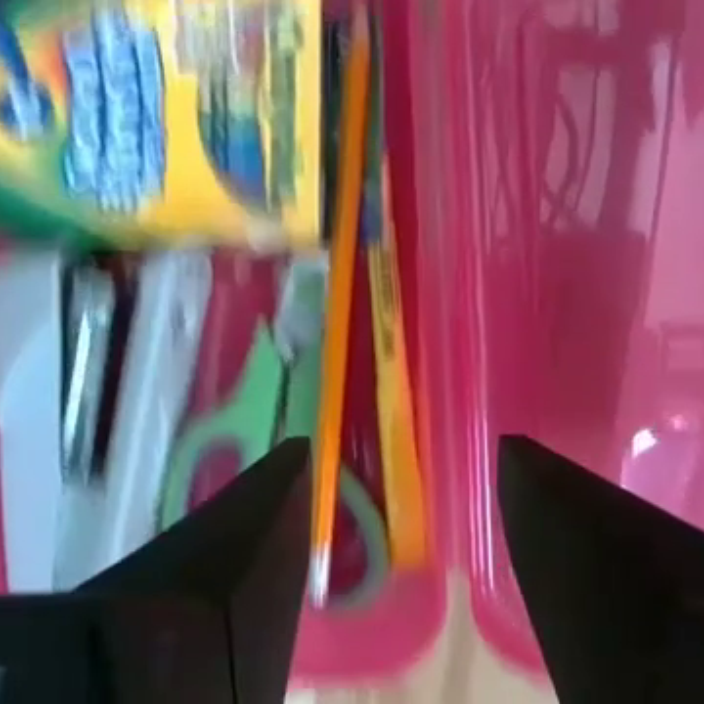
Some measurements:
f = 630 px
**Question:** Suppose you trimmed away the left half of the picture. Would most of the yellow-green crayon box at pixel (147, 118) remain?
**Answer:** No.

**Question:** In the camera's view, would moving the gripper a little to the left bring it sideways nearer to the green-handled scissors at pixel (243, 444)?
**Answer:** Yes.

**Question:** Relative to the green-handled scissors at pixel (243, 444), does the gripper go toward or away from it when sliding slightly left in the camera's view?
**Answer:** Toward.

